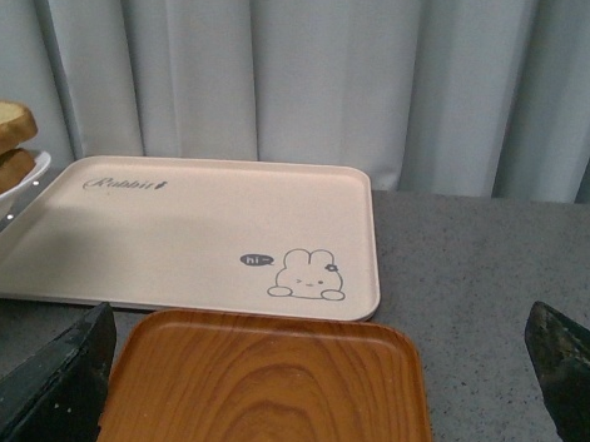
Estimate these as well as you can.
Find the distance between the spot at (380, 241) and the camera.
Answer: About 526 millimetres
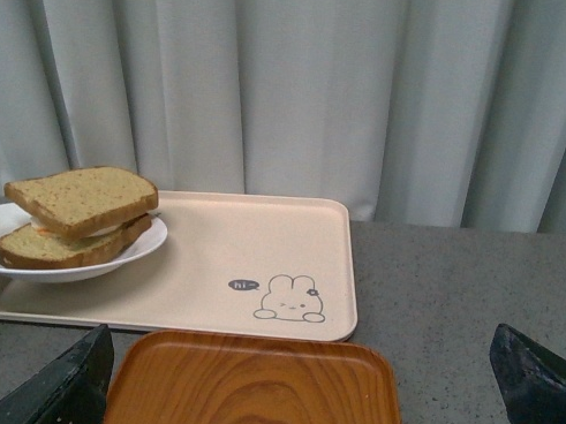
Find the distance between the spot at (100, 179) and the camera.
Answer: About 509 millimetres
